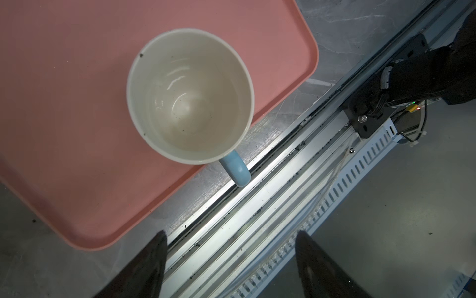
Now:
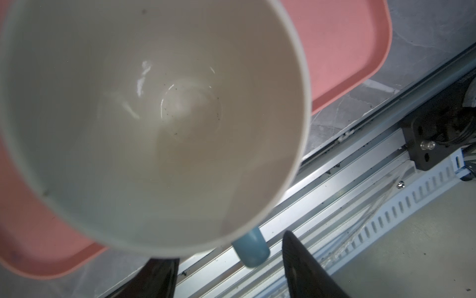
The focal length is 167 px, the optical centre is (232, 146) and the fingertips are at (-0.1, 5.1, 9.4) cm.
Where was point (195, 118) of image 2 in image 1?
[195, 118]
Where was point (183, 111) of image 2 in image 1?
[186, 114]
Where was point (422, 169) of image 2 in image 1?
[365, 137]
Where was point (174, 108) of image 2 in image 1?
[180, 113]
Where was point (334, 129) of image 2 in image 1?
[294, 116]
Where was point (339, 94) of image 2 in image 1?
[291, 90]
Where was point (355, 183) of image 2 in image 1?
[319, 154]
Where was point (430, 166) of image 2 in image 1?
[369, 134]
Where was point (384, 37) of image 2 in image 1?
[314, 50]
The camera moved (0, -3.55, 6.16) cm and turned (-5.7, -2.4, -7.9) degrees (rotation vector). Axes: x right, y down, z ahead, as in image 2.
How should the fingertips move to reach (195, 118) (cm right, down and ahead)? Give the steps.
In image 1: (195, 118)
Lens distortion: small
Without the rotation = (195, 118) rotated by (5.7, 2.4, 7.9) degrees = (207, 96)
Shift in y = 96 - 118 = -22 px
Pixels from centre = 96 - 146 = -50 px
Depth = (focal length * move down - pixels from centre * move ahead) / shift = (167 * (-3.55) - (-50) * 6.16) / (-22) = (-592.85 - (-308)) / (-22) = -284.85 / (-22) = 12.9 cm
Right of the camera: about -2.8 cm
Down from the camera: about -2.0 cm
Offset = (right, down, depth) - fingertips = (-2.8, -2.0, 12.9) - (-0.1, 5.1, 9.4) = (-2.7, -7.1, 3.5) cm
Between the fingers? no
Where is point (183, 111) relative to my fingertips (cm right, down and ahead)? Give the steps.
In image 1: (186, 114)
Lens distortion: small
Without the rotation = (186, 114) rotated by (5.7, 2.4, 7.9) degrees = (198, 91)
Shift in y = 91 - 111 = -20 px
Pixels from centre = 91 - 146 = -55 px
Depth = (focal length * move down - pixels from centre * move ahead) / shift = (167 * (-3.55) - (-55) * 6.16) / (-20) = (-592.85 - (-338.8)) / (-20) = -254.05 / (-20) = 12.7 cm
Right of the camera: about -3.7 cm
Down from the camera: about -2.4 cm
Offset = (right, down, depth) - fingertips = (-3.7, -2.4, 12.7) - (-0.1, 5.1, 9.4) = (-3.6, -7.5, 3.3) cm
Between the fingers? no
